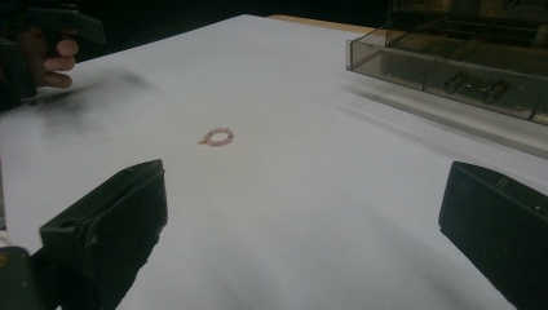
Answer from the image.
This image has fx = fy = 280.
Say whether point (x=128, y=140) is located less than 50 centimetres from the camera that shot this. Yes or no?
yes
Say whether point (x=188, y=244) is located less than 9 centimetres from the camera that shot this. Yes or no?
no
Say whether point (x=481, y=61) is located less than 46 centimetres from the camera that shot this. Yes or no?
yes
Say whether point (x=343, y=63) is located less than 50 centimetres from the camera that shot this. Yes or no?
yes
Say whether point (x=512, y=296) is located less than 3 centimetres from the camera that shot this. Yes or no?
no
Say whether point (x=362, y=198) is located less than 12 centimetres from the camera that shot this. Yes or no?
no
